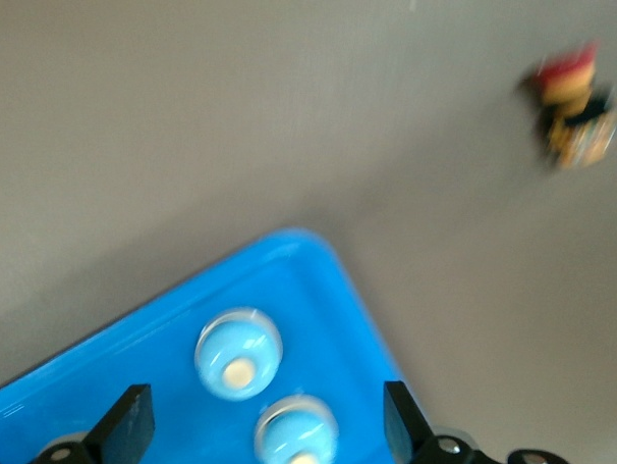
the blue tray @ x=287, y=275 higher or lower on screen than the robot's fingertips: higher
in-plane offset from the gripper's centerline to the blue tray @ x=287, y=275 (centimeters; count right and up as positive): [0.8, 2.1]
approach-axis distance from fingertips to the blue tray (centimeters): 14.4
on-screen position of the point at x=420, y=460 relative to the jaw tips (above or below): below
